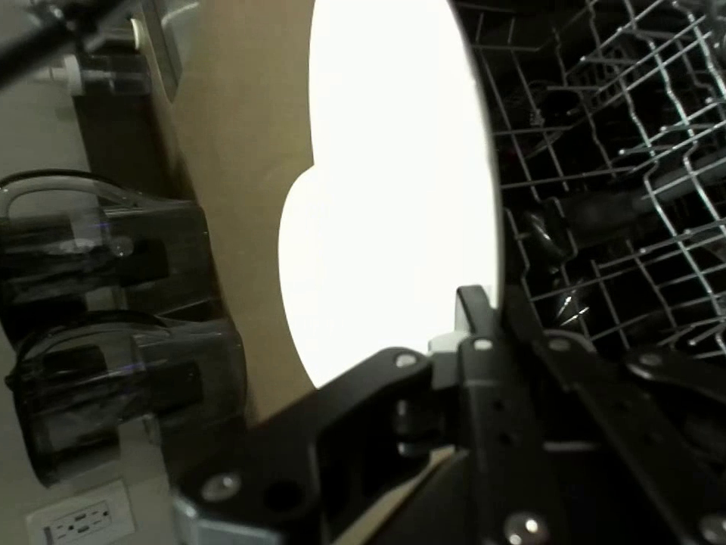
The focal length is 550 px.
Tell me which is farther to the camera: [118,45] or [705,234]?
[118,45]

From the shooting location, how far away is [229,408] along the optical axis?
782mm

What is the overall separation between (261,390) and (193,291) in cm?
19.1

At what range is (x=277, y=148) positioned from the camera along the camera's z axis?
0.538m

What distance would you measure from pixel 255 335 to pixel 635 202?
0.468 metres

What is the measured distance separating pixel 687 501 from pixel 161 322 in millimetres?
717

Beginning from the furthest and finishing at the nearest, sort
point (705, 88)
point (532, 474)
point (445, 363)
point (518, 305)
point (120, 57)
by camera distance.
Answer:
point (120, 57) > point (705, 88) > point (518, 305) > point (445, 363) > point (532, 474)

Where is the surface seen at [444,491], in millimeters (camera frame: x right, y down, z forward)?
(13, 34, 86)

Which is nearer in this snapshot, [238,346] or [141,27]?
[238,346]

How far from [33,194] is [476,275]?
2.251ft

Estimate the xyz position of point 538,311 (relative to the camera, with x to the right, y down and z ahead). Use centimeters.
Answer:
(16.7, 3.7, 51.9)

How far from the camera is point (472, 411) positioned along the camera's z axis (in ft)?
0.314

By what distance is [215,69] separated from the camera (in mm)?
645

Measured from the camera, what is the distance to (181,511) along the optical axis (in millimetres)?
80

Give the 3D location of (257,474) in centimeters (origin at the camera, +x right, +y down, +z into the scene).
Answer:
(-1.7, 3.2, 8.8)

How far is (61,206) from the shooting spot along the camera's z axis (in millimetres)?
728

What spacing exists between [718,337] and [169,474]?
748 millimetres

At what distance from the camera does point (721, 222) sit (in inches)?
18.91

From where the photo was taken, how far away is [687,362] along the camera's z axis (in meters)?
0.116

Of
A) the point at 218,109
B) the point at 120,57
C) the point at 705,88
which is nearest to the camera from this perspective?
the point at 705,88

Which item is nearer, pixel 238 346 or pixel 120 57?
pixel 238 346

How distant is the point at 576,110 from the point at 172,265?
1.858 feet

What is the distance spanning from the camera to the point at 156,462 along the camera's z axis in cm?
84.1
